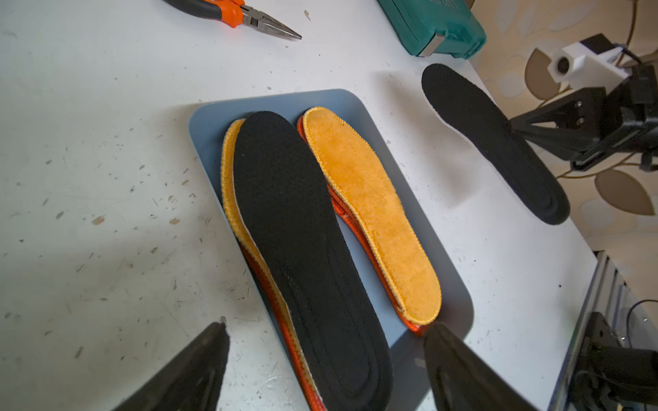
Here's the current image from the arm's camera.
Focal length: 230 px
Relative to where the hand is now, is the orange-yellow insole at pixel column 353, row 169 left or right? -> Right
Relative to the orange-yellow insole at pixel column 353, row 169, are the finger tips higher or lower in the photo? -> Lower
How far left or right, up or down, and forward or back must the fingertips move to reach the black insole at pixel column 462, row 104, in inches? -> Right 7.0 inches, up 2.4 inches and forward 10.4 inches
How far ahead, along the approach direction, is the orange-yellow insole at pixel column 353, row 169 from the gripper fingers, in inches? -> 6.6 inches
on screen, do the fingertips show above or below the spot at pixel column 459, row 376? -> Above
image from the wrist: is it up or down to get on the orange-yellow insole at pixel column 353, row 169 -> Up
